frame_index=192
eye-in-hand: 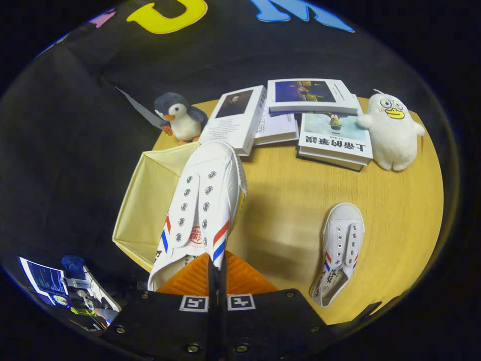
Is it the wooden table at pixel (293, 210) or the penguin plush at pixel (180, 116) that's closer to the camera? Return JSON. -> {"answer": "wooden table"}
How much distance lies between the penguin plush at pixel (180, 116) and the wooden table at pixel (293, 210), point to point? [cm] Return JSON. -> {"answer_cm": 42.5}
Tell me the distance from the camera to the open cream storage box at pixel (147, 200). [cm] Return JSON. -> {"answer_cm": 38.0}
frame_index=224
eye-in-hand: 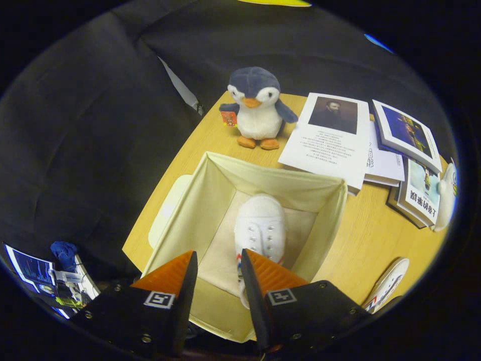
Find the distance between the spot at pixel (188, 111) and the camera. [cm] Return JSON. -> {"answer_cm": 90.4}
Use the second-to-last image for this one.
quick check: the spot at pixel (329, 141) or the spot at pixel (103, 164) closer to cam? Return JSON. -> {"answer": "spot at pixel (329, 141)"}
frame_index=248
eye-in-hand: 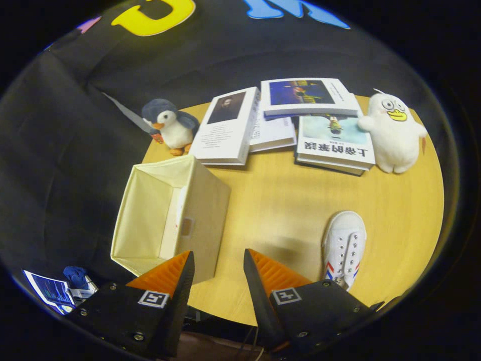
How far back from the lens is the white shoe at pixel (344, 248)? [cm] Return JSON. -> {"answer_cm": 22.4}
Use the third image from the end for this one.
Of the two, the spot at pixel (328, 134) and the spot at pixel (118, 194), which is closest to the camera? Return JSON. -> {"answer": "spot at pixel (328, 134)"}
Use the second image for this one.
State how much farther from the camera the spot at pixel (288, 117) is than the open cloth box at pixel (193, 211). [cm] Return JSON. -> {"answer_cm": 7.0}
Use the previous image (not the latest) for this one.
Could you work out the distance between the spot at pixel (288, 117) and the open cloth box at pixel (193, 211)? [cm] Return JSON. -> {"answer_cm": 28.0}
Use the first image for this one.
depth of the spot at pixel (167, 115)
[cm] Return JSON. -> {"answer_cm": 40.7}
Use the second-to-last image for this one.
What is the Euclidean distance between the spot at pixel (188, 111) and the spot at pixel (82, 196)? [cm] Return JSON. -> {"answer_cm": 82.6}
